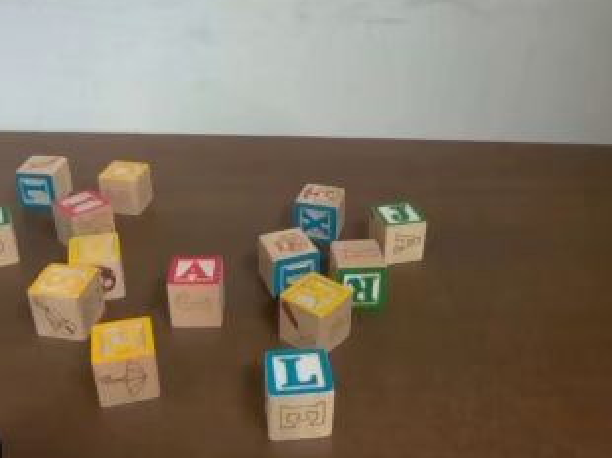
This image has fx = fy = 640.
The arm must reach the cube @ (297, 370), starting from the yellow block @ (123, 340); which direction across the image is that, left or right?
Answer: Right.
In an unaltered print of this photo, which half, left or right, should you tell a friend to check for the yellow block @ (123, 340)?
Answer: Left.
